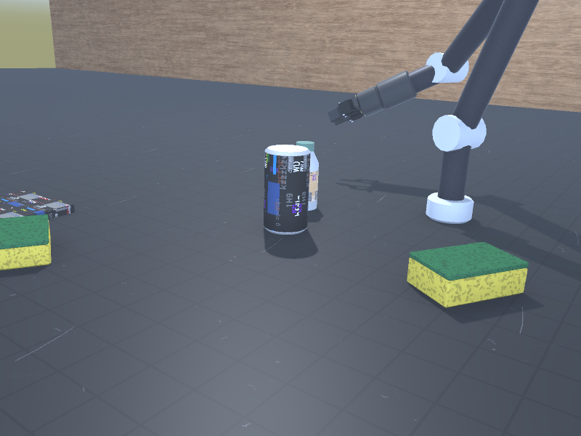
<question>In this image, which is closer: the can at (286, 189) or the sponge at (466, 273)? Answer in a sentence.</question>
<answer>The sponge is closest.</answer>
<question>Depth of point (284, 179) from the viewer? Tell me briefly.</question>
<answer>Approximately 0.744 m.</answer>
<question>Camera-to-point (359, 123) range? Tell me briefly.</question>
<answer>Estimated at 1.969 m.</answer>
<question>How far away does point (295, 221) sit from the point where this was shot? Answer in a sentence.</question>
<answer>Point (295, 221) sits about 0.766 m away.</answer>
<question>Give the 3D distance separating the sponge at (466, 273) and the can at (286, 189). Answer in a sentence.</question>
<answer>It's about 0.285 m.</answer>
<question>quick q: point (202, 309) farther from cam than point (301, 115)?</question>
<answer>no</answer>
